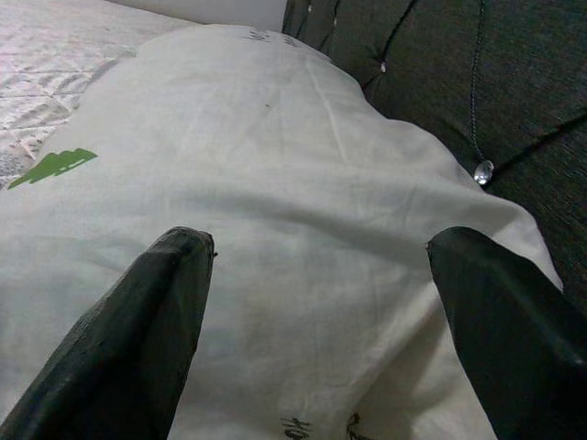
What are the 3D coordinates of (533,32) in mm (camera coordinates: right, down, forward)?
(151, -115, 236)

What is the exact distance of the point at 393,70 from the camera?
418mm

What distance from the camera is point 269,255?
0.595 ft

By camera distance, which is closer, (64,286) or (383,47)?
(64,286)

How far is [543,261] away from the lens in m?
0.187

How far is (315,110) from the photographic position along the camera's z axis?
258 mm

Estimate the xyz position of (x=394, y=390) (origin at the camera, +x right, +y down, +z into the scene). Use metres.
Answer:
(0.056, 0.098, 0.207)

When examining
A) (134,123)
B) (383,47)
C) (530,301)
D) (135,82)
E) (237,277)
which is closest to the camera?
(530,301)

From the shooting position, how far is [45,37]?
30.85 inches

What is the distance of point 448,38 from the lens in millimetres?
322

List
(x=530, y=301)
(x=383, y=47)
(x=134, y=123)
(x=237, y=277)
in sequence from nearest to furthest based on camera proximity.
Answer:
(x=530, y=301) < (x=237, y=277) < (x=134, y=123) < (x=383, y=47)

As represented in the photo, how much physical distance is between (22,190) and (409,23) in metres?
0.381

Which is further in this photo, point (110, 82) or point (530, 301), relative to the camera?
point (110, 82)

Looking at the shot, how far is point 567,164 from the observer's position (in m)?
0.203

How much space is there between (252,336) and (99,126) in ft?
0.558

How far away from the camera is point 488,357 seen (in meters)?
0.076

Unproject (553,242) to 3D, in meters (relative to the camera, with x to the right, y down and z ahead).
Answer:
(0.143, 0.015, 0.205)

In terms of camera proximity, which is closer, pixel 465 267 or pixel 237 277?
pixel 465 267

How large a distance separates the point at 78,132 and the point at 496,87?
0.940ft

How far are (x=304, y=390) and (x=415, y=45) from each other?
0.342 meters

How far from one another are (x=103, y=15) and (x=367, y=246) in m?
1.180

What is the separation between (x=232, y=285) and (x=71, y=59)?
0.741 meters

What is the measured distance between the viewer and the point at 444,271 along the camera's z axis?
0.318 feet
